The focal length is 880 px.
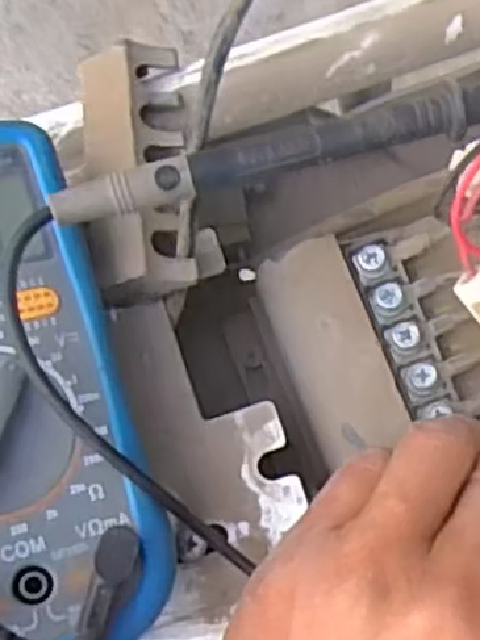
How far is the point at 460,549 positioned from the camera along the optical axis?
0.603 feet

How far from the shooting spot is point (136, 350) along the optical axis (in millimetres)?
250

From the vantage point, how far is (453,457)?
205 millimetres

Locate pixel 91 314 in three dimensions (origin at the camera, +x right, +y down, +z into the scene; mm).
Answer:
(-37, -1, 223)

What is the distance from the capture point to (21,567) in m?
0.197

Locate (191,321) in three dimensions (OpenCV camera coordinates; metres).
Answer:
(-0.016, 0.001, 0.298)

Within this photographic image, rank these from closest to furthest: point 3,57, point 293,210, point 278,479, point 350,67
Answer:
point 278,479
point 350,67
point 293,210
point 3,57

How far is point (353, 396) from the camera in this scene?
253mm

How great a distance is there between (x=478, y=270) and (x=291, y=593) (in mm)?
95

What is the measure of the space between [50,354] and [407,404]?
10.3 centimetres

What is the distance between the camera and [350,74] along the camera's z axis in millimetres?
267

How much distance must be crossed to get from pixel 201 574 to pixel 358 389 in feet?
0.229

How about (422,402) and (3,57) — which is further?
(3,57)

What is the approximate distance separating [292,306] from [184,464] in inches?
2.36

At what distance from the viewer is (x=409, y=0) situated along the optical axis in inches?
10.28

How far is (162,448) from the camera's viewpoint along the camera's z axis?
241 mm

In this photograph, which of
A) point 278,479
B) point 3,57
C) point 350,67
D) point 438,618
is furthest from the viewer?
point 3,57

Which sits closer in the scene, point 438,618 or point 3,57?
point 438,618

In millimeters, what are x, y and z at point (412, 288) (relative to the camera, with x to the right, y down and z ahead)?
(52, -9, 266)

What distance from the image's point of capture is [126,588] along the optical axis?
194 millimetres

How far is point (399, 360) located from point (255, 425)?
0.169ft

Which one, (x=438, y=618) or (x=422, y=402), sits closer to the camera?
(x=438, y=618)

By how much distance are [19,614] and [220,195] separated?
156mm
